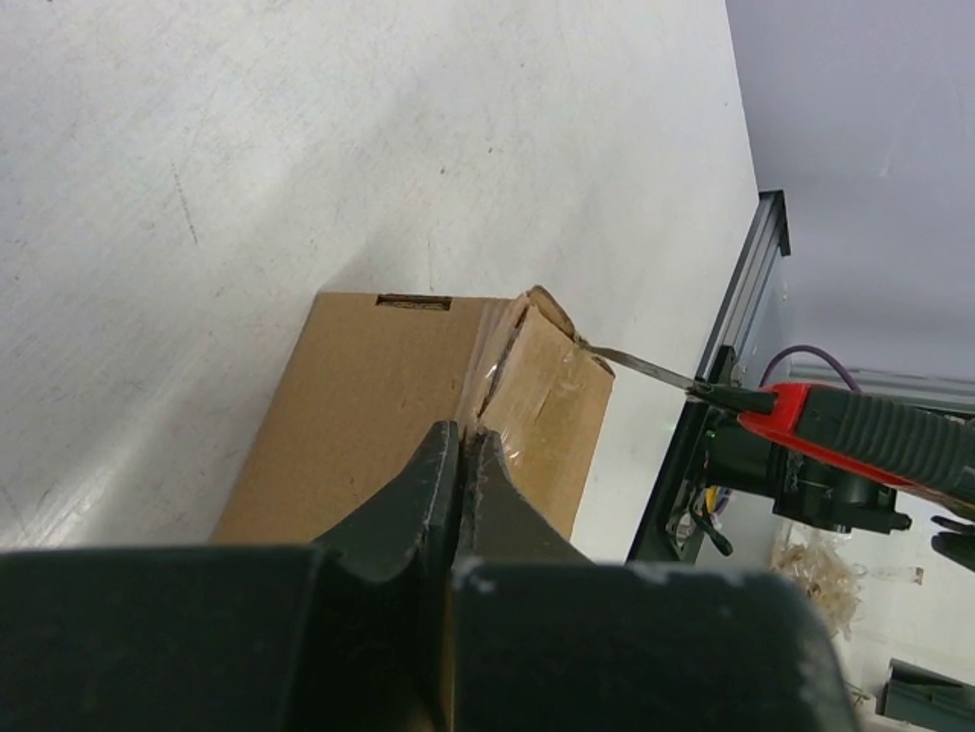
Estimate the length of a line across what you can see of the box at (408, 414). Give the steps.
True size ≈ 10.8 cm
Edge pixels: (266, 417), (603, 411)
Apparent size = √((603 - 266)² + (417 - 411)²) = 337 px
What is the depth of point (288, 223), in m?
0.19
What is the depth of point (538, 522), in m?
0.09
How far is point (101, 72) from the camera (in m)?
0.15
